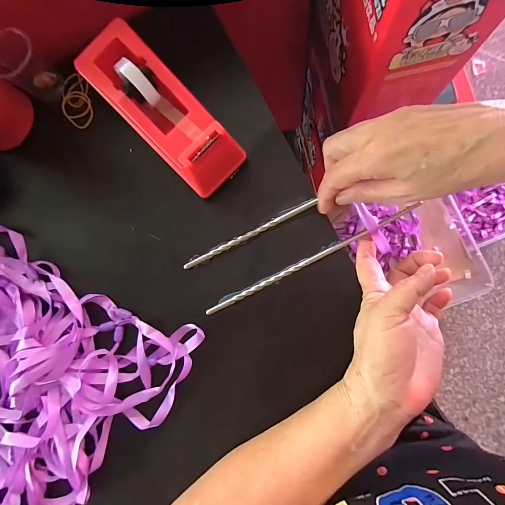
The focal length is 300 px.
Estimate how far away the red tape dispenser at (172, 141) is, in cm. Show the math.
Edge pixels: (95, 38), (227, 180)
True span ≈ 17.5 cm
Span in pixels = sqrt((227 - 95)^2 + (180 - 38)^2) = 194 px
Depth = focal length * true span / span in pixels = 300 * 17.5 / 194 = 27.1 cm
